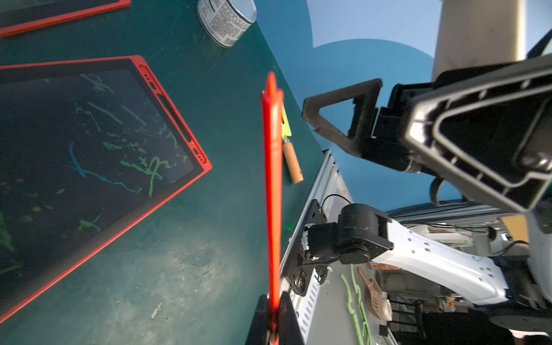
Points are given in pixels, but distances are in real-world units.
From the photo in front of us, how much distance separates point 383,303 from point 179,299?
667mm

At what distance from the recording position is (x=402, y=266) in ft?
1.033

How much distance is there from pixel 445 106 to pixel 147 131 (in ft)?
0.807

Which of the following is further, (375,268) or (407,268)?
(375,268)

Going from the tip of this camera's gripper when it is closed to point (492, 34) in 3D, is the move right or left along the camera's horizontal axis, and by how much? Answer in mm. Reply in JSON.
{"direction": "right", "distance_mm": 132}

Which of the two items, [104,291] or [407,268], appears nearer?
[104,291]

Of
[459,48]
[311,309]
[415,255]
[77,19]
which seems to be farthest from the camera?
[311,309]

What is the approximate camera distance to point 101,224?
0.546 ft

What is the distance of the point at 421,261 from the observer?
30.3cm

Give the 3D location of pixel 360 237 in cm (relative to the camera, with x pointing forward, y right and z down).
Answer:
(29.0, 13.2, 7.1)

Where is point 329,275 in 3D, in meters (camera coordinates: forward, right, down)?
(0.439, 0.129, 0.186)

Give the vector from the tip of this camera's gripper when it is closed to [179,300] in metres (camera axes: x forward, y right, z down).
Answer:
(0.107, -0.097, 0.059)

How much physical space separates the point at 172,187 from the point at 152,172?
24 millimetres

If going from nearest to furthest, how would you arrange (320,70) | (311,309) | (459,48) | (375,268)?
(459,48) → (311,309) → (320,70) → (375,268)

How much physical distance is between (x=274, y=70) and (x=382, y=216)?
36.6 cm

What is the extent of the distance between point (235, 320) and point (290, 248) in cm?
14.4

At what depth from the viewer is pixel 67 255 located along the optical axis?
14.8 cm

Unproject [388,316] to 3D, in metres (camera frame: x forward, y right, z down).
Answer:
(0.612, 0.368, 0.383)

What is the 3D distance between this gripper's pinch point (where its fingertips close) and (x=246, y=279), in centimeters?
19.2

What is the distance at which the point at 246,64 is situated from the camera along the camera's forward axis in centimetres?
36.5

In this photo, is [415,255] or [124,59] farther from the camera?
[415,255]

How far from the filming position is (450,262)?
1.016ft

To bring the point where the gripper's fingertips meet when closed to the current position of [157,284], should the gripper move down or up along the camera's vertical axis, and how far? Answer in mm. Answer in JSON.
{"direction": "down", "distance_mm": 39}

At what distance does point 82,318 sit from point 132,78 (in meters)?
0.213

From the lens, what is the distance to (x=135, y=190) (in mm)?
190

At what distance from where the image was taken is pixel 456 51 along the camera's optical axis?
0.433 ft

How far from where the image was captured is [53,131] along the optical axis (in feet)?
0.511
